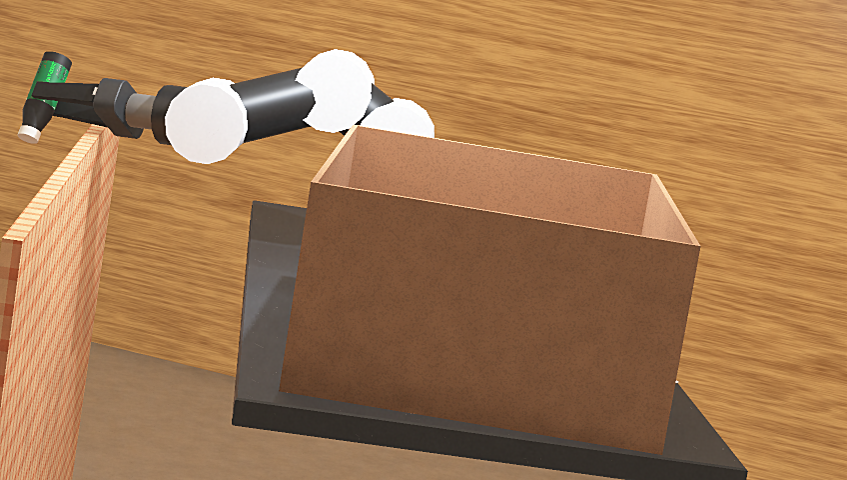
the bottle at x=42, y=107 or point x=416, y=216 in front: point x=416, y=216
point x=278, y=278 camera distance (feet): 9.0
depth reading for point x=598, y=134 (feet): 17.2
further back: point x=368, y=367 or point x=243, y=112: point x=243, y=112
